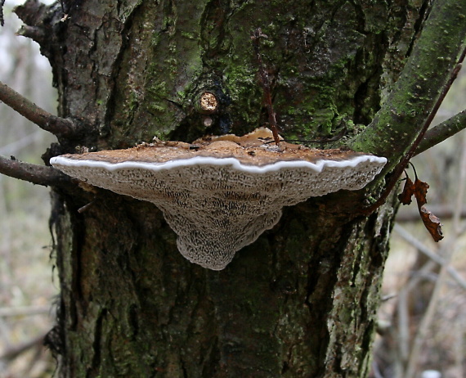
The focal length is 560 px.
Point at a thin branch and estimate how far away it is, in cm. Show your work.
Position in the image: (266, 83)
Opposite edges: (256, 29), (277, 145)
Apparent size = √((277 − 256)² + (145 − 29)²) = 118 px
Physical size ≈ 5.1 cm
Depth = focal length × physical size ÷ apparent size = 560 × 5.1 ÷ 118 = 24.2 cm
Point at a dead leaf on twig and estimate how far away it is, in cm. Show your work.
Position in the image: (421, 201)
Opposite edges: (405, 171), (440, 240)
Apparent size = √((440 − 405)² + (240 − 171)²) = 77 px
Physical size ≈ 3.7 cm
Depth = focal length × physical size ÷ apparent size = 560 × 3.7 ÷ 77 = 26.9 cm
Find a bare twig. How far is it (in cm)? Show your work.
Position in the image: (418, 138)
Opposite edges: (369, 213), (465, 47)
Apparent size = √((465 − 369)² + (213 − 47)²) = 192 px
Physical size ≈ 8.5 cm
Depth = focal length × physical size ÷ apparent size = 560 × 8.5 ÷ 192 = 24.8 cm
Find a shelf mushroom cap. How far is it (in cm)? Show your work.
Position in the image: (221, 184)
Opposite edges: (52, 164), (378, 172)
Apparent size = √((378 − 52)² + (172 − 164)²) = 326 px
Physical size ≈ 13.0 cm
Depth = focal length × physical size ÷ apparent size = 560 × 13.0 ÷ 326 = 22.3 cm
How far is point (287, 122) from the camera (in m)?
0.271
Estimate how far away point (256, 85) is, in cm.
27.0
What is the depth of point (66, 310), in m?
0.346
